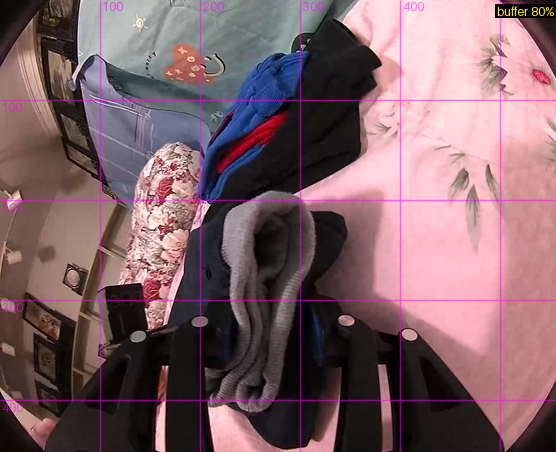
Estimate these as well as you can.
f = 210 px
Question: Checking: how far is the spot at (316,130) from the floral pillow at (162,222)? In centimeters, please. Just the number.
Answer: 48.6

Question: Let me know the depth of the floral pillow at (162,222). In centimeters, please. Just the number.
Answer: 50.5

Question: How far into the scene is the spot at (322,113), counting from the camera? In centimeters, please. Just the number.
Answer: 14.1

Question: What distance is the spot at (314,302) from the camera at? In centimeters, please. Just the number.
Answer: 8.8

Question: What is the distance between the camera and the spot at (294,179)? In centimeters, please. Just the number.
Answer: 17.9

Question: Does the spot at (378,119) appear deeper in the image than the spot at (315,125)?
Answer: Nope.

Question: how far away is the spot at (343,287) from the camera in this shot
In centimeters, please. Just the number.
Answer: 11.2

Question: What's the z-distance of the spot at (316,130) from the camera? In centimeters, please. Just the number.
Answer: 14.8

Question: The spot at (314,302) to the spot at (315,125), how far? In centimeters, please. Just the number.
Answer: 12.5

